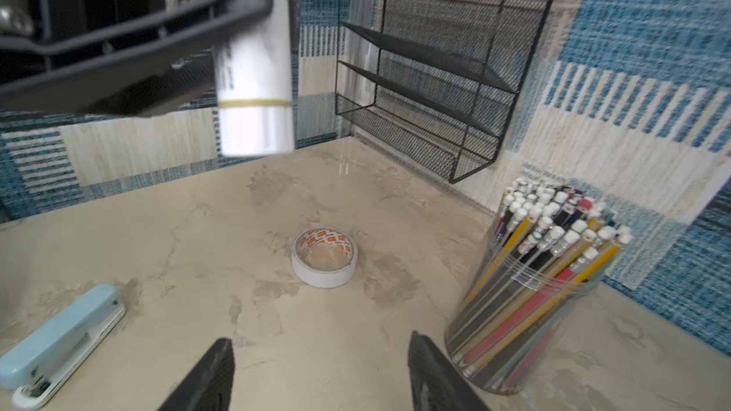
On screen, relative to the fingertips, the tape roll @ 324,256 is higher.
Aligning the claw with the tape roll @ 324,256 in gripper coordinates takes 0.2 in right and 7.5 in down.
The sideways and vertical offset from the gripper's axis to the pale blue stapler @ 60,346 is 9.2 in left and 6.0 in down.
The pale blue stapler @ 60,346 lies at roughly 10.6 in from the camera.
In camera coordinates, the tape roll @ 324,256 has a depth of 16.9 in.
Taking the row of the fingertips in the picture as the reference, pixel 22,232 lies above it.
